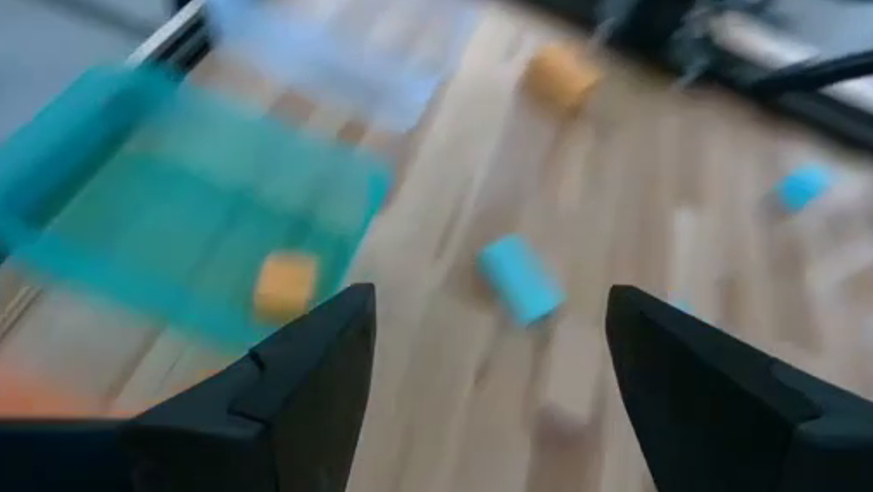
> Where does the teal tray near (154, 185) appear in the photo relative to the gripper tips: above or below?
The teal tray near (154, 185) appears above the gripper tips in the photo.
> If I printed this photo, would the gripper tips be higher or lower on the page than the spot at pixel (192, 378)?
In the photo, the gripper tips appear higher than the spot at pixel (192, 378).
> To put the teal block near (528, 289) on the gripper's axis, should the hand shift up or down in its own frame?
For pointing at the teal block near (528, 289), the required vertical shift in the end effector's frame is down.
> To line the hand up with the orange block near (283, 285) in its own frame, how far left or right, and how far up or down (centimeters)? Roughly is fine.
In the tool frame, pointing the fingers straight at the orange block near (283, 285) calls for a shift of 10 centimeters left and 9 centimeters down.
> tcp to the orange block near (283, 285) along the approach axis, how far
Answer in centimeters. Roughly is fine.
In the pointing direction, the distance still to close between the jaws and the orange block near (283, 285) is 19 centimeters.
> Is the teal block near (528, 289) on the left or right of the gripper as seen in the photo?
The teal block near (528, 289) lies to the gripper's right.
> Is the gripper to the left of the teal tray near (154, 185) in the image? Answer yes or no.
No.
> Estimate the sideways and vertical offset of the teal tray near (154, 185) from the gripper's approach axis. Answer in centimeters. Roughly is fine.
The sideways and vertical offset from the gripper's axis to the teal tray near (154, 185) is 20 centimeters left and 5 centimeters down.
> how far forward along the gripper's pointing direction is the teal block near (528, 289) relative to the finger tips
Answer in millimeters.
The approach-axis offset between the TCP and the teal block near (528, 289) is 243 millimeters.
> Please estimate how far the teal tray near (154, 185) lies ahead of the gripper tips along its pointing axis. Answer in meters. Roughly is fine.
The forward offset of the teal tray near (154, 185) from the gripper's fingertips along the gripper's pointing direction is 0.25 meters.
